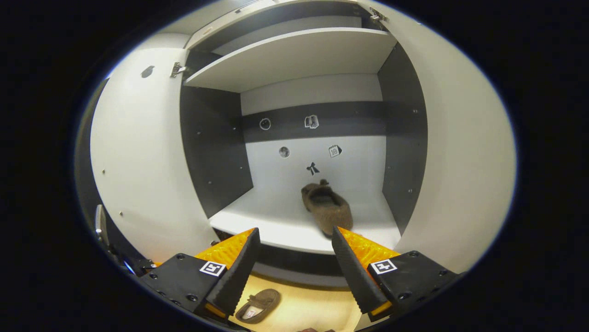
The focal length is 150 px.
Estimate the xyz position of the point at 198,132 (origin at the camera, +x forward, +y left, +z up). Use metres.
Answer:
(0.319, 0.260, 0.112)

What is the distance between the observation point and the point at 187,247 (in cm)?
23.9

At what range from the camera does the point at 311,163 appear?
48.2 centimetres

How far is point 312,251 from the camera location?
0.238 metres

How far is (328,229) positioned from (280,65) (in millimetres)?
445

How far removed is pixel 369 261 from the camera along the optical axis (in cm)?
7.3

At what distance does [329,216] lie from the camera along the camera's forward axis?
0.260 m

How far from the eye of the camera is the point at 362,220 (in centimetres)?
29.8

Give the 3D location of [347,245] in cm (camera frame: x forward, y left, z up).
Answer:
(10.2, -4.4, -7.2)

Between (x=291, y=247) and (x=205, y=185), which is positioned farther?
(x=205, y=185)

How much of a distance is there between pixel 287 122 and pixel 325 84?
0.193 metres

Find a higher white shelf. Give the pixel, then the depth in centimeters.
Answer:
(285,60), 25.6 centimeters

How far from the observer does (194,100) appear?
0.937ft

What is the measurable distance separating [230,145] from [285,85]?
294 mm

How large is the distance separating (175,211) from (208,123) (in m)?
0.285

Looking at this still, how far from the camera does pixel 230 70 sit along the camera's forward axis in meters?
0.260

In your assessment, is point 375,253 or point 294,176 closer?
point 375,253

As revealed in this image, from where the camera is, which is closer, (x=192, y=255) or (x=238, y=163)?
(x=192, y=255)
